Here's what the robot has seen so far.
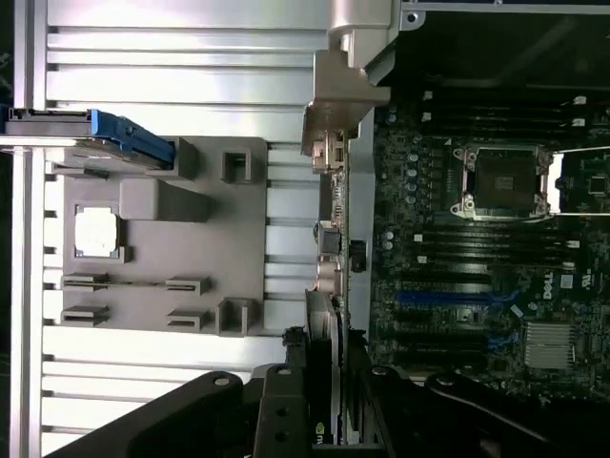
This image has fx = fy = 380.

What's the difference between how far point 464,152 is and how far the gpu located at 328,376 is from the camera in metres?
0.238
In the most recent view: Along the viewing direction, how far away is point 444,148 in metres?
0.372
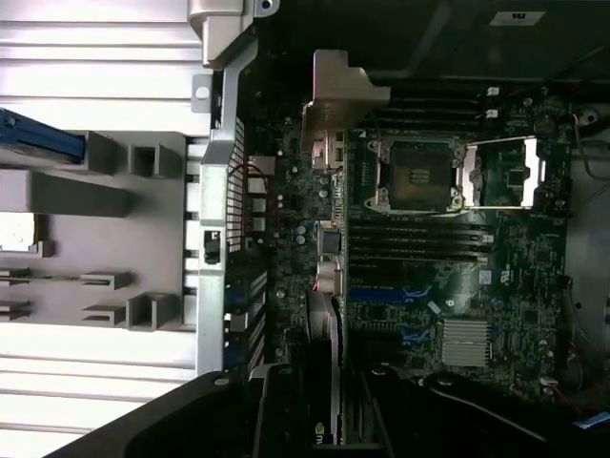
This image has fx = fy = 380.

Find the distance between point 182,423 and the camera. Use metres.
0.085
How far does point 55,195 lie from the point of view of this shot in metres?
0.282
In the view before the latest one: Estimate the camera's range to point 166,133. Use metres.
0.405
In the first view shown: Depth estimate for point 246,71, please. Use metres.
0.397
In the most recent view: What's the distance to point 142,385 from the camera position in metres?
0.402
